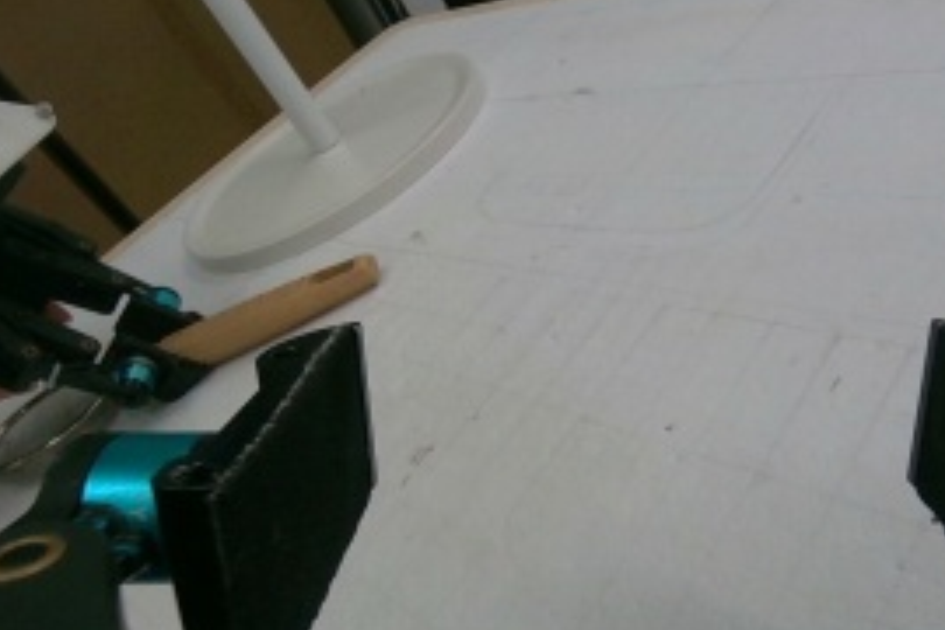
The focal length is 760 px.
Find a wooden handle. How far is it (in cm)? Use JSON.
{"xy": [288, 306], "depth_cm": 33.5}
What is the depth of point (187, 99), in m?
1.73
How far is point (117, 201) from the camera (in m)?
1.68
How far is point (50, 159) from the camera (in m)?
1.59
